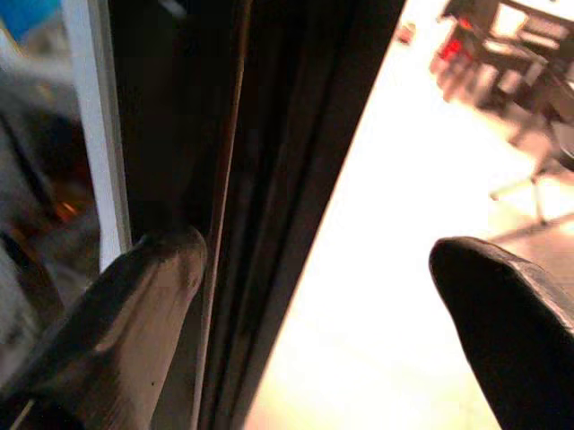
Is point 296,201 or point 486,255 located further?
point 296,201

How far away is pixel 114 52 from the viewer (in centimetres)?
8.9

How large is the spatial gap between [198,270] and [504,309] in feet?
0.25

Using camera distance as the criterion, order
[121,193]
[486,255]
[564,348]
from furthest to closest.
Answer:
[121,193] → [486,255] → [564,348]

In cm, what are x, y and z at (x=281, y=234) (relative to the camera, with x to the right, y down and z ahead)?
(-0.2, 0.8, 13.4)

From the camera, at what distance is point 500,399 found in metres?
0.07

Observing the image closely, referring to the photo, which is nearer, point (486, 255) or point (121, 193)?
point (486, 255)

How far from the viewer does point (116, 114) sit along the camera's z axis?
0.10 meters

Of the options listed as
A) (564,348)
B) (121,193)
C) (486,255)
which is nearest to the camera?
(564,348)

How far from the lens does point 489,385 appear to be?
0.252 ft

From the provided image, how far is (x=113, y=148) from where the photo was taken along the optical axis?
107 mm

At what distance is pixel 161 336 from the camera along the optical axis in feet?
0.25

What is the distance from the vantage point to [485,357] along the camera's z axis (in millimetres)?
78

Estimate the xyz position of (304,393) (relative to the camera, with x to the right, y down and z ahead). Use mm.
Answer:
(40, 405, 799)

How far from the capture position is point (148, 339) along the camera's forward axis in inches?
2.67

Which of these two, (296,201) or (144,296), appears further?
(296,201)

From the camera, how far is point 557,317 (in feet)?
0.20

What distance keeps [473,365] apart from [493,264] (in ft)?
0.08

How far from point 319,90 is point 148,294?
68 mm

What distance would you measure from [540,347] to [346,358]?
88.2 cm

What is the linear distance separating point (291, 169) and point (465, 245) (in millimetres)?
55

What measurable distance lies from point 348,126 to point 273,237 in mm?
50

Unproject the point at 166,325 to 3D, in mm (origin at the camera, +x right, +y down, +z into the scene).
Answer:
(-26, 25, 78)
